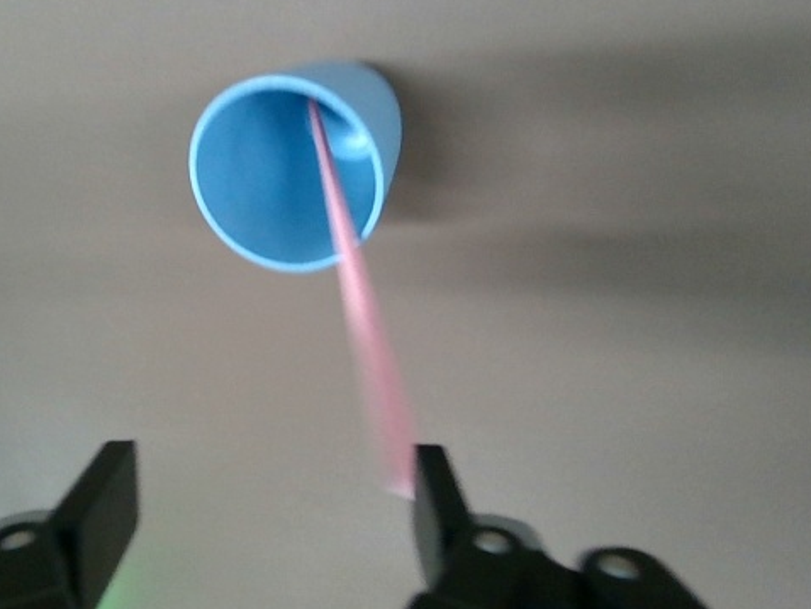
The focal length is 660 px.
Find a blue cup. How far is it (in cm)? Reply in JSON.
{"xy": [257, 182], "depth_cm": 31.3}
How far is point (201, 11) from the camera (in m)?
0.348
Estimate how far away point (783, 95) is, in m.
0.288
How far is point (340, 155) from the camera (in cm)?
35.7
